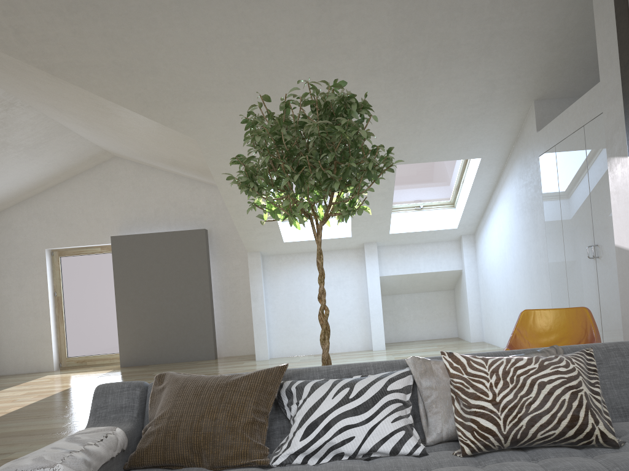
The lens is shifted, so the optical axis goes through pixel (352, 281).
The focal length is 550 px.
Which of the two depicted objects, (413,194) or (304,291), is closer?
(413,194)

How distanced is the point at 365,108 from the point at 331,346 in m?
6.60

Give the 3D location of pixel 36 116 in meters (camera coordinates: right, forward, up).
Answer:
(-4.22, 7.28, 2.20)

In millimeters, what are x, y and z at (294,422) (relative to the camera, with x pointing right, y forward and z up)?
(-207, 1959, -510)

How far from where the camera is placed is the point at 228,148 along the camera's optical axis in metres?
6.15

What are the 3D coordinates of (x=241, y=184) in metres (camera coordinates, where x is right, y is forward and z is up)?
(-0.50, 2.44, 0.43)

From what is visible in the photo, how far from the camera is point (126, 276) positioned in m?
9.28

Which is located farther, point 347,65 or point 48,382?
point 48,382

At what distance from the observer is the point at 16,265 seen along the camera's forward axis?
9573 millimetres

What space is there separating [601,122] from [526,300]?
264 cm

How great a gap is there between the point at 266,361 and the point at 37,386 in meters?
3.21

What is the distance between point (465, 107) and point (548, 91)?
87 cm

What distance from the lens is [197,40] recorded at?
4724mm

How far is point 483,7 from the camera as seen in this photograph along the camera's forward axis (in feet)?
15.2

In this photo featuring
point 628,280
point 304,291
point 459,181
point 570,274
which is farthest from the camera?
point 304,291

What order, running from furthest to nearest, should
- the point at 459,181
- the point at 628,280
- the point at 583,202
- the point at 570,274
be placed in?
the point at 459,181
the point at 570,274
the point at 583,202
the point at 628,280

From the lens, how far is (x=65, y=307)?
9780mm

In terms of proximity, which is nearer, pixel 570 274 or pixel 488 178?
pixel 570 274

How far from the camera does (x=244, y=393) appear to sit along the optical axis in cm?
201

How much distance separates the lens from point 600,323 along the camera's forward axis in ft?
15.5

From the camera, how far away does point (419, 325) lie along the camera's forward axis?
380 inches

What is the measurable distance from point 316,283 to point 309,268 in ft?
0.86

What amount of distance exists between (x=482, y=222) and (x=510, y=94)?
2.71 metres
